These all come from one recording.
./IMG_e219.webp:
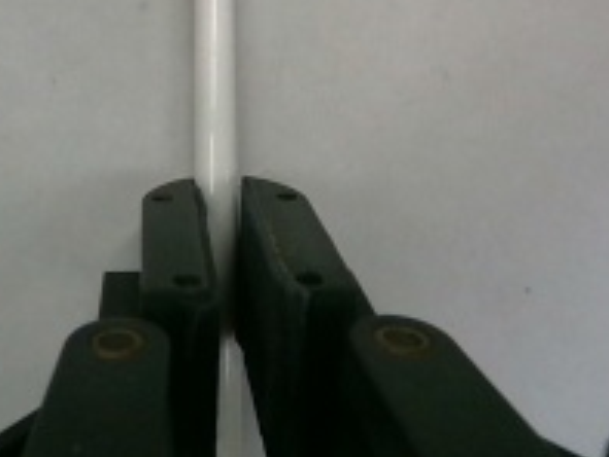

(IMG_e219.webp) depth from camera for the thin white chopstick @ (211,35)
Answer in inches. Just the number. 4.3
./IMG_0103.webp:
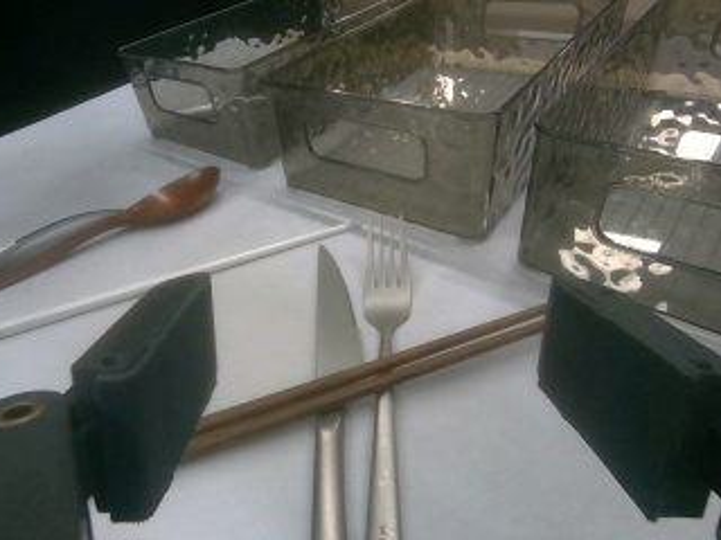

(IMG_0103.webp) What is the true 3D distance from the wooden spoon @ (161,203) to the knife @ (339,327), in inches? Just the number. 6.6
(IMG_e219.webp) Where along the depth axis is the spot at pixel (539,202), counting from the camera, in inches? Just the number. 5.0
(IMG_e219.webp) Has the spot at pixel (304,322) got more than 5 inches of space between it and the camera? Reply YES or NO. NO
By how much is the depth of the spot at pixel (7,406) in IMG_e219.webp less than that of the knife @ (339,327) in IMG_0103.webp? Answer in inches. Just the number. 5.3
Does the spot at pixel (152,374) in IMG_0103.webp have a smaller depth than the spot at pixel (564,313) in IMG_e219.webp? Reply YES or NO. YES
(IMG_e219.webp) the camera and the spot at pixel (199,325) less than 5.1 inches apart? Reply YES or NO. YES
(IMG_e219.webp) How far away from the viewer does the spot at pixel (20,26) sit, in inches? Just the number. 4.0
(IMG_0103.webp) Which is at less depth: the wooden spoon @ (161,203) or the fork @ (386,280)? fork
